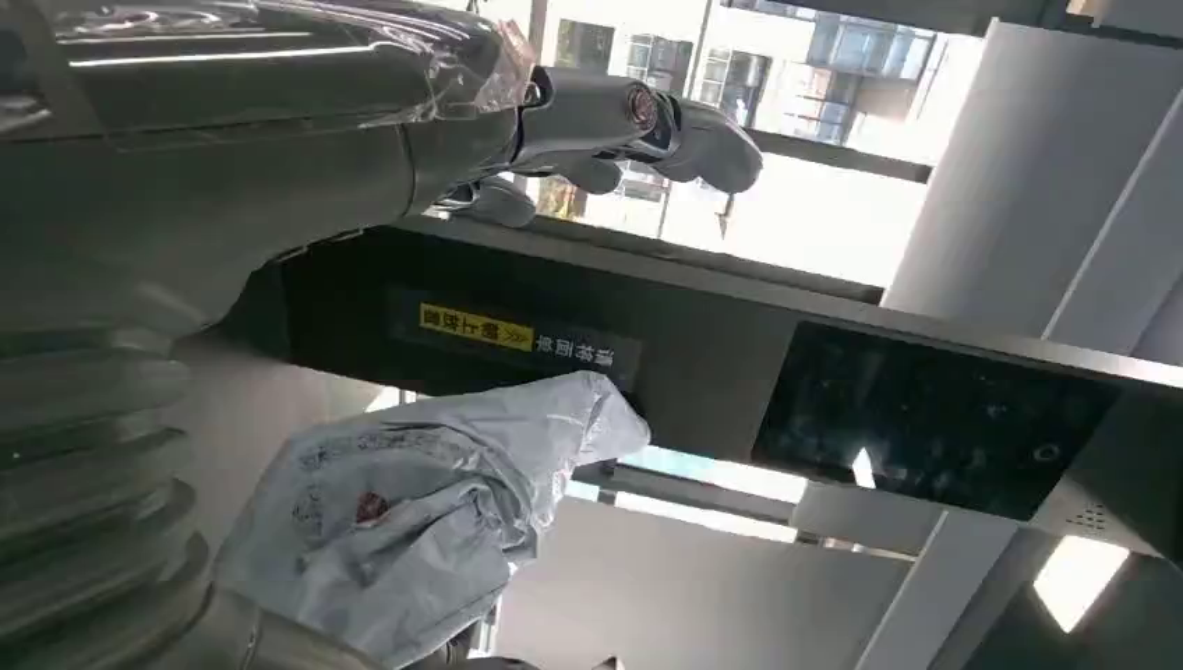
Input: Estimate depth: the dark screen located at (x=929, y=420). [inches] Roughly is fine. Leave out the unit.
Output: 18
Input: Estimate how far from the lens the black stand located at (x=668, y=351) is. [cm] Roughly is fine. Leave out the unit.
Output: 47
